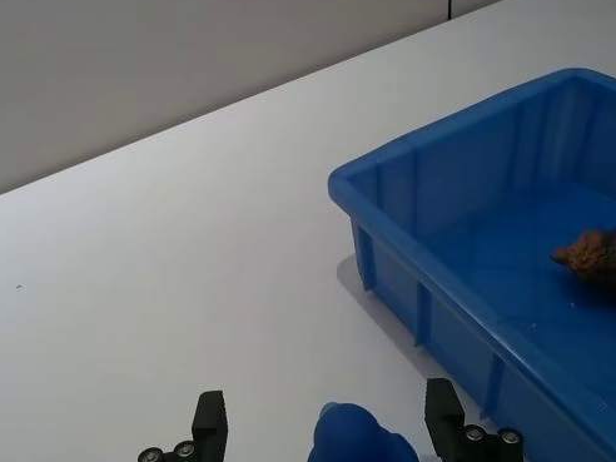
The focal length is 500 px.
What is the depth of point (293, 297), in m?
0.280
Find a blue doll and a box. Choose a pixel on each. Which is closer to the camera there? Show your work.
Blue doll: at (358, 457), depth ≈ 16.0 cm
Box: at (422, 194), depth ≈ 26.7 cm
Comparison: 16.0 < 26.7
Answer: blue doll
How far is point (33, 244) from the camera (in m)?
0.345
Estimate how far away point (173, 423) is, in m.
0.231
